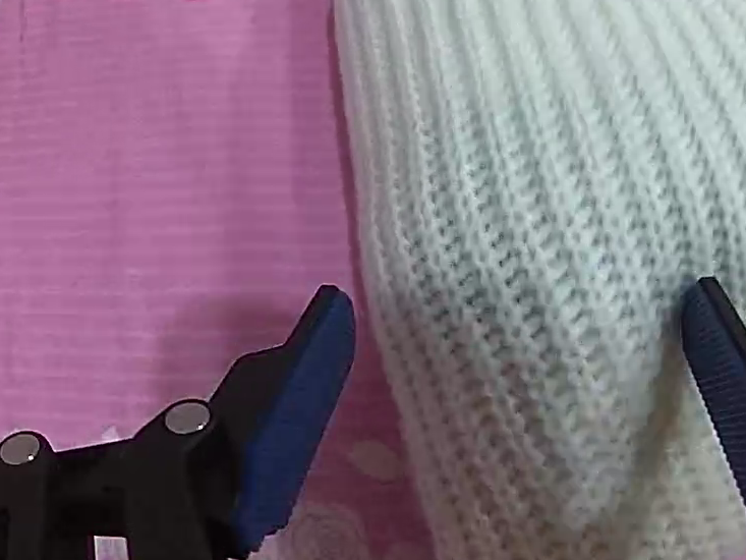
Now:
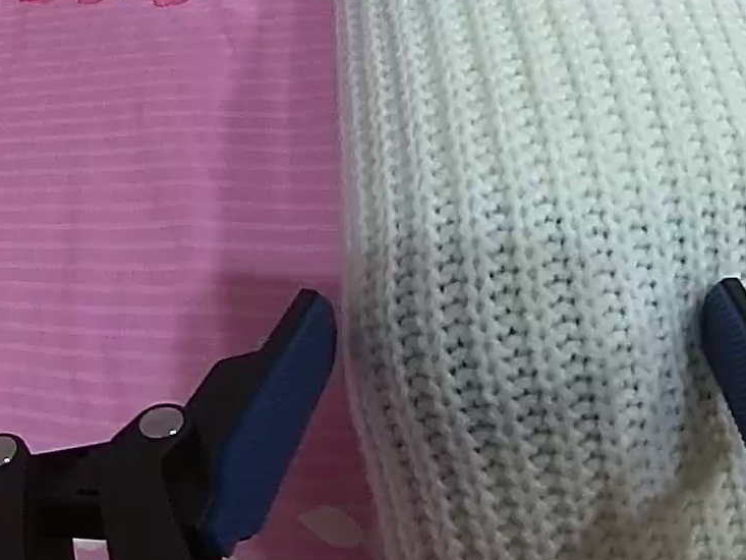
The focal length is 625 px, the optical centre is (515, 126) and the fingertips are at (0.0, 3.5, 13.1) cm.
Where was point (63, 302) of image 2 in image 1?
[107, 267]
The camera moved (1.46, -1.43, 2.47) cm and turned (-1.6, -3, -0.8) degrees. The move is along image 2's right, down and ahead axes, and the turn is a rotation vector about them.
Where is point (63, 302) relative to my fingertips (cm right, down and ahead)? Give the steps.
In image 1: (107, 267)
Lens distortion: too large to triangulate
Depth ~ 14.2 cm
Right of the camera ~ -13.2 cm
Down from the camera ~ 5.2 cm
Offset = (right, down, depth) - fingertips = (-13.2, 5.2, 14.2) - (0.0, 3.5, 13.1) = (-13.2, 1.7, 1.1) cm
Is that point where the fingertips would close? no
